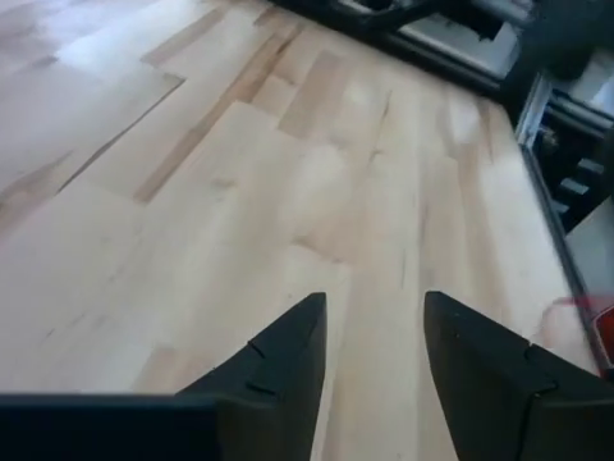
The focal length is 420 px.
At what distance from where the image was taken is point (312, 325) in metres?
0.08

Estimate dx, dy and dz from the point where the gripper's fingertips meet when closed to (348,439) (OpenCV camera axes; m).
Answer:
(0.000, 0.077, 0.082)

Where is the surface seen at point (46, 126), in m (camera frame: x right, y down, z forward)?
(-0.164, -0.066, 0.276)

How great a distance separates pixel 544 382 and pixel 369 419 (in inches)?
6.21

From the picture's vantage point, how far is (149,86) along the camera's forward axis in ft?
1.13

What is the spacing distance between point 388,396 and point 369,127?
10.94 inches

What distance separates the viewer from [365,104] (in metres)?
0.45

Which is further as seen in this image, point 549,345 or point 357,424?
point 549,345

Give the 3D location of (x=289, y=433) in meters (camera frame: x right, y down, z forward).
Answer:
(-0.002, 0.030, 0.062)

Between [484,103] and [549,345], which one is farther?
[484,103]

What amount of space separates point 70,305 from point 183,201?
92 millimetres

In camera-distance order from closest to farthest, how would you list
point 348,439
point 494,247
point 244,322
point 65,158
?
1. point 348,439
2. point 244,322
3. point 65,158
4. point 494,247

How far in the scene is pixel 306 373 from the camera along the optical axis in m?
0.07

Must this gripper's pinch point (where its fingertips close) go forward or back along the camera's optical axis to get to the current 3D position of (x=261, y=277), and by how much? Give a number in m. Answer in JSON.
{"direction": "forward", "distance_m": 0.135}

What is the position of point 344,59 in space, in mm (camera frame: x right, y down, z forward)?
(48, -215, 520)

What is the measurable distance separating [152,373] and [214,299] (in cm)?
4.8

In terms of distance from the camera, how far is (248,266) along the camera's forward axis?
24.5 centimetres

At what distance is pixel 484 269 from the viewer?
312 mm

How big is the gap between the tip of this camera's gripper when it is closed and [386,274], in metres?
0.17

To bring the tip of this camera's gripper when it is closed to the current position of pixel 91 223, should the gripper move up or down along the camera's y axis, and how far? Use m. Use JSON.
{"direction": "up", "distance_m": 0.024}

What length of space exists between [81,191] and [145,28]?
9.30 inches

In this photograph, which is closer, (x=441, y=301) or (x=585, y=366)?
(x=441, y=301)

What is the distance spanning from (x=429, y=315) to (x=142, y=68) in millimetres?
346

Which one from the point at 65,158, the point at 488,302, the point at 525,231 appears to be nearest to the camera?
the point at 65,158

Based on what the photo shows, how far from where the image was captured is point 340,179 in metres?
0.34

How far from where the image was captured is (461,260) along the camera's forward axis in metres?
0.31

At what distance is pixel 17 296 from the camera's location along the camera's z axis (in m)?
0.19
